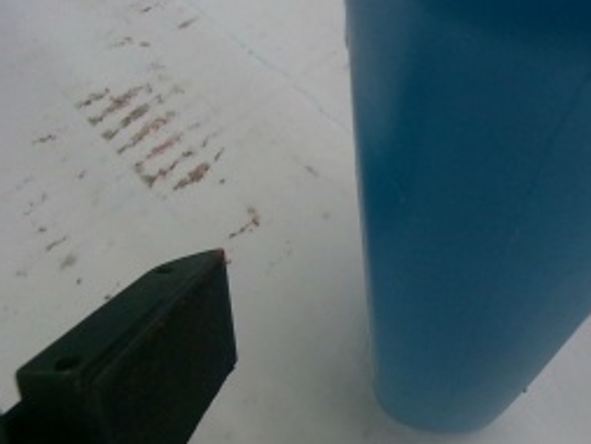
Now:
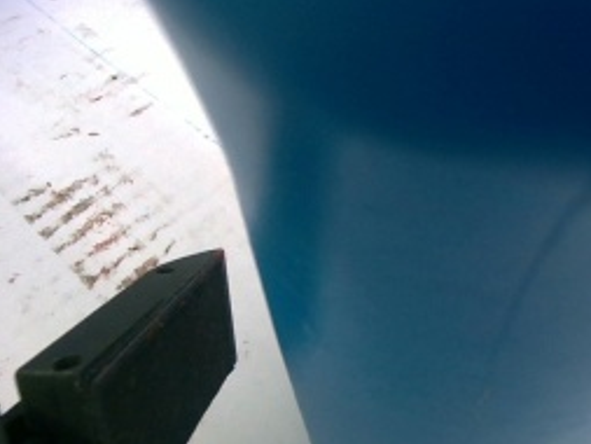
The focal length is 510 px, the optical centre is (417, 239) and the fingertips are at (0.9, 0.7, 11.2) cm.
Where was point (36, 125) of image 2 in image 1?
[91, 32]
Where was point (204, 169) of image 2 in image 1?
[248, 84]
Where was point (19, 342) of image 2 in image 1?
[92, 230]
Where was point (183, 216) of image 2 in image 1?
[230, 126]
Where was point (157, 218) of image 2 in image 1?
[207, 127]
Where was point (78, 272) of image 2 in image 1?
[138, 172]
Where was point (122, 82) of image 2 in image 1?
out of view
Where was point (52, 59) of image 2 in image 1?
out of view
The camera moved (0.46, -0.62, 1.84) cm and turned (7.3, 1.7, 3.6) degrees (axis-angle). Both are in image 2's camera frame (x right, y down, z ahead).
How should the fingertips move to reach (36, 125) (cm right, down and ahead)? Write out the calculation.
Match in image 1: (91, 32)
Lens distortion: small
Without the rotation = (91, 32) rotated by (-7.3, -1.7, -3.6) degrees = (73, 122)
Shift in x = 73 - 36 = 37 px
Pixels from centre = 73 - 417 = -344 px
Depth = (focal length * move right - pixels from centre * move ahead) / shift = (510 * 0.46 - (-344) * 1.84) / 37 = (234.6 - (-632.96)) / 37 = 867.56 / 37 = 23.4 cm
Right of the camera ≈ -17.7 cm
Down from the camera ≈ -5.4 cm
Offset = (right, down, depth) - fingertips = (-17.7, -5.4, 23.4) - (0.9, 0.7, 11.2) = (-18.6, -6.1, 12.2) cm
Would closing now pinch that exact spot? no
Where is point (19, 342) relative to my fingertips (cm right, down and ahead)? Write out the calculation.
Match in image 1: (92, 230)
Lens distortion: small
Without the rotation = (92, 230) rotated by (-7.3, -1.7, -3.6) degrees = (70, 317)
Shift in x = 70 - 19 = 51 px
Pixels from centre = 70 - 417 = -347 px
Depth = (focal length * move right - pixels from centre * move ahead) / shift = (510 * 0.46 - (-347) * 1.84) / 51 = (234.6 - (-638.48)) / 51 = 873.08 / 51 = 17.1 cm
Right of the camera ≈ -13.5 cm
Down from the camera ≈ 3.5 cm
Offset = (right, down, depth) - fingertips = (-13.5, 3.5, 17.1) - (0.9, 0.7, 11.2) = (-14.4, 2.8, 5.9) cm
Would closing now pinch that exact spot? no
